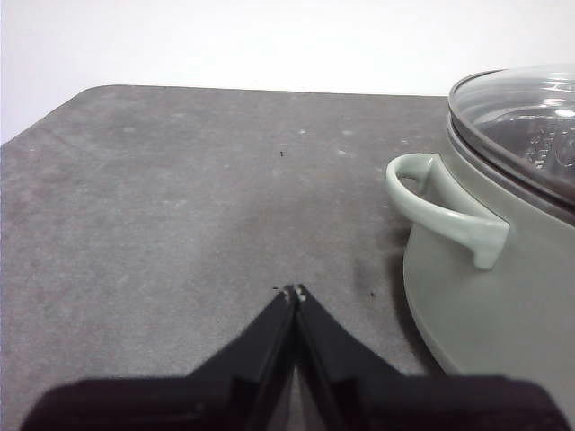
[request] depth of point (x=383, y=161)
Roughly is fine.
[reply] Roughly 51 centimeters from the viewpoint.
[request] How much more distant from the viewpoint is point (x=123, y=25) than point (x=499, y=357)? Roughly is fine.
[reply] 48 centimeters more distance.
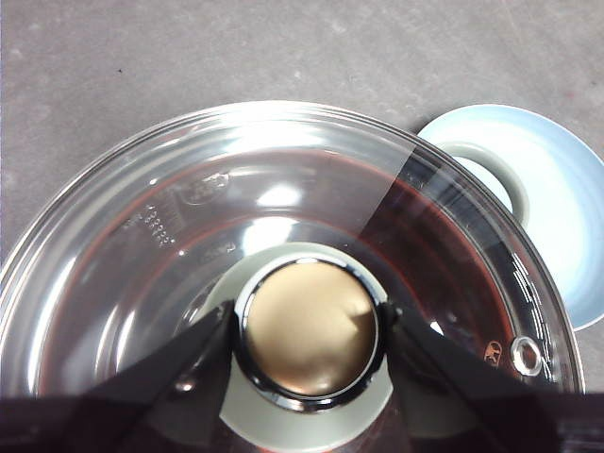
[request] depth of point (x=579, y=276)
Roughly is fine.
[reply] Roughly 36 centimeters from the viewpoint.
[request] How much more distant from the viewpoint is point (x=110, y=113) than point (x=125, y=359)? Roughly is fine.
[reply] 17 centimeters more distance.
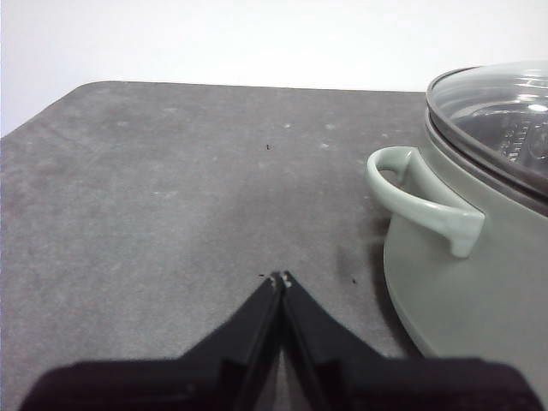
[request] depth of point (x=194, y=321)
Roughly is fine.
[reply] Roughly 27 centimeters from the viewpoint.
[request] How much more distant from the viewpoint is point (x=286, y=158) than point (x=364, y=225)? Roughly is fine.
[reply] 11 centimeters more distance.
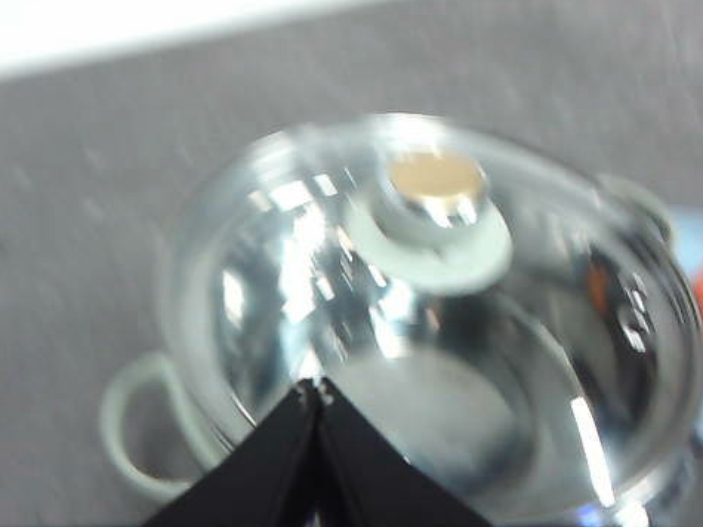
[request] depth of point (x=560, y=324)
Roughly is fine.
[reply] Roughly 37 centimeters from the viewpoint.
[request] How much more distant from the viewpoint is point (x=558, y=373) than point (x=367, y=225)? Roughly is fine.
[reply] 8 centimeters more distance.
